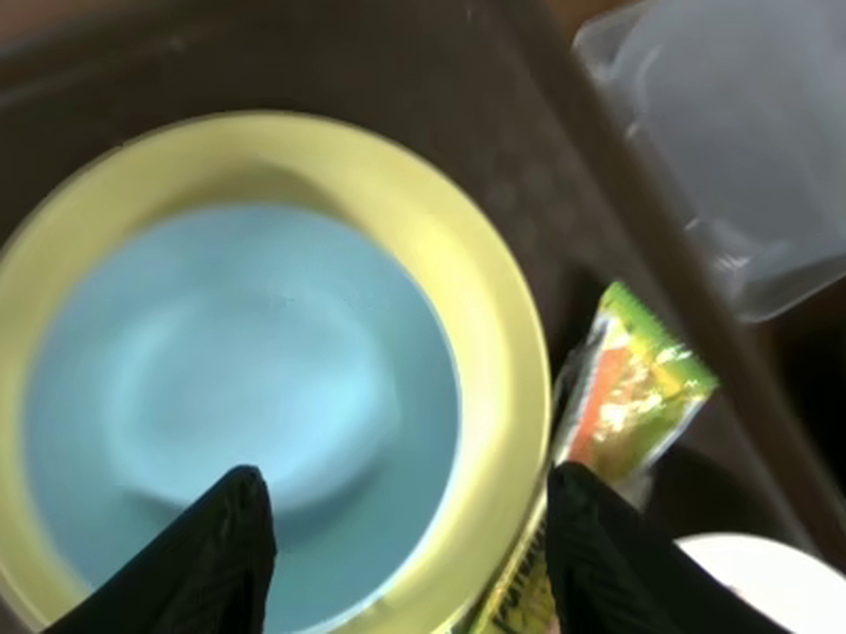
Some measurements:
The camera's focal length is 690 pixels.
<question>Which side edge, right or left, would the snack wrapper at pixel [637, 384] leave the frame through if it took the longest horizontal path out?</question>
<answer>Left.</answer>
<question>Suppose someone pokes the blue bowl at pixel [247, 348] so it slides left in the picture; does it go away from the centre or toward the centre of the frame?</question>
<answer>Away from the centre.</answer>
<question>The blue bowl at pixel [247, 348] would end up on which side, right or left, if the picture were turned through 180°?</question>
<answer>Right.</answer>
